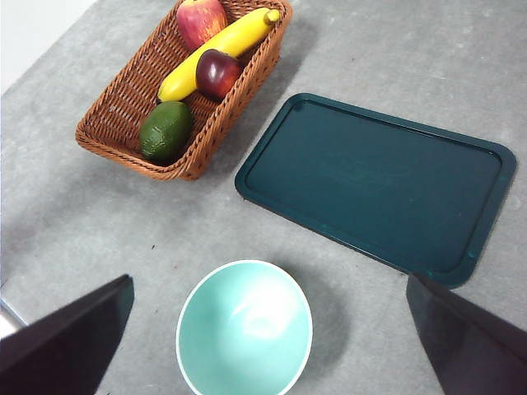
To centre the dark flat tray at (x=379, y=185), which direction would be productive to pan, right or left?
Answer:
right
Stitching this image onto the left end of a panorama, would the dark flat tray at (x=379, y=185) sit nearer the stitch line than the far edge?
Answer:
yes
